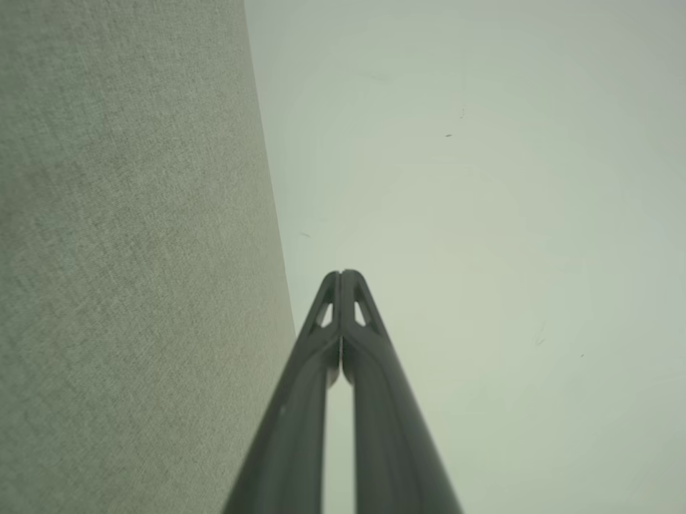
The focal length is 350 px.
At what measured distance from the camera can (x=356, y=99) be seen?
54.5 centimetres

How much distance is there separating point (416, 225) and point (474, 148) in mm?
155

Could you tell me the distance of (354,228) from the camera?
632 mm

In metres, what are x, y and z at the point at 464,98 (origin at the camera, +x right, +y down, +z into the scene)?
(0.185, -0.242, 0.537)

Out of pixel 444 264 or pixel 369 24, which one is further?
pixel 444 264

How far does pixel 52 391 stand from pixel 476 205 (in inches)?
23.34

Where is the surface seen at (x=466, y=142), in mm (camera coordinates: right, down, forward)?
(198, -183, 561)

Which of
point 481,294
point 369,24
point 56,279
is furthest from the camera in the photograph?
point 481,294

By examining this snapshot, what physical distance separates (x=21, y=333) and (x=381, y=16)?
55.2 centimetres

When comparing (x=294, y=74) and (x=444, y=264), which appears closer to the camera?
(x=294, y=74)

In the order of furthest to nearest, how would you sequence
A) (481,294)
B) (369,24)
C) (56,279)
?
1. (481,294)
2. (369,24)
3. (56,279)

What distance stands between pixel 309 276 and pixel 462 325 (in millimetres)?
303

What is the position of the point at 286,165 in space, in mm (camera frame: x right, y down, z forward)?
(-93, -154, 591)

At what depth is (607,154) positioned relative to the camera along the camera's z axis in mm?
500

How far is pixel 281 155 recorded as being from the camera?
0.58m

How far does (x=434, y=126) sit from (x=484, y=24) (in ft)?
0.48

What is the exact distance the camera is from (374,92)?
1.772 feet

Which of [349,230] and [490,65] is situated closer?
[490,65]

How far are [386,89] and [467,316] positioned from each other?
41.3 cm

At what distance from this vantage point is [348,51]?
20.34 inches

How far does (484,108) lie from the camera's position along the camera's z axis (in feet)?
1.77

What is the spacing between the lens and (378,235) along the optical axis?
63.3 cm

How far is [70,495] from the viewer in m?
0.15
